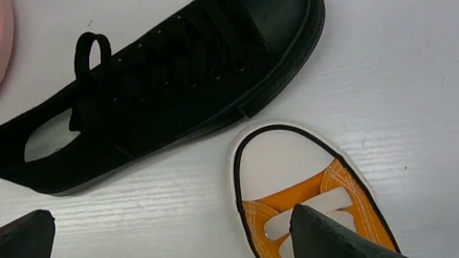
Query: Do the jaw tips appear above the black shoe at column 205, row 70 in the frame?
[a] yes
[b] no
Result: b
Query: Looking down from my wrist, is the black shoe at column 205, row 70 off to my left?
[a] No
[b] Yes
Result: a
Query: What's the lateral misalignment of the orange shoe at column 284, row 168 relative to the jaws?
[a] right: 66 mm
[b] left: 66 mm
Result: a
